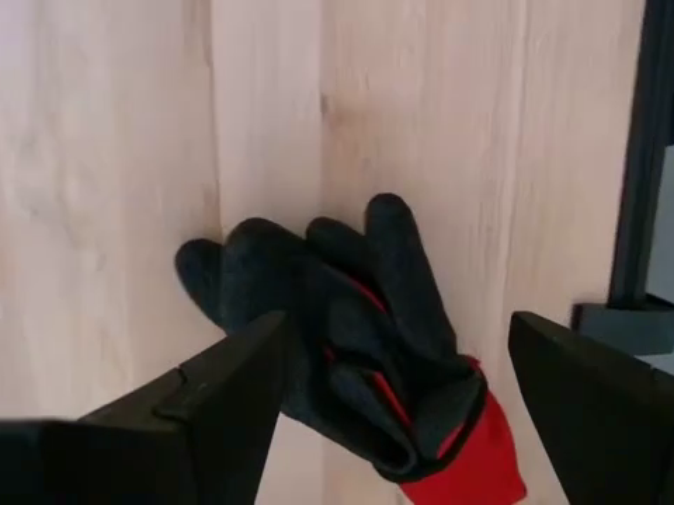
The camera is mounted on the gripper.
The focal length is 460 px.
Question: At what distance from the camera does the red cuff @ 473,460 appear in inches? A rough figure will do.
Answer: About 7 in

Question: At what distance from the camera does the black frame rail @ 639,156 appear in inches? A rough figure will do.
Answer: About 9 in

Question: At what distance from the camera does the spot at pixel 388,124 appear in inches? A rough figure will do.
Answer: About 8 in

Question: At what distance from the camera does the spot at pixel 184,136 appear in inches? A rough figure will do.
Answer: About 8 in

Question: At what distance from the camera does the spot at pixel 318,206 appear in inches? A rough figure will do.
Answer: About 9 in

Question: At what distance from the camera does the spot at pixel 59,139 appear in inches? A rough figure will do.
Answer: About 8 in

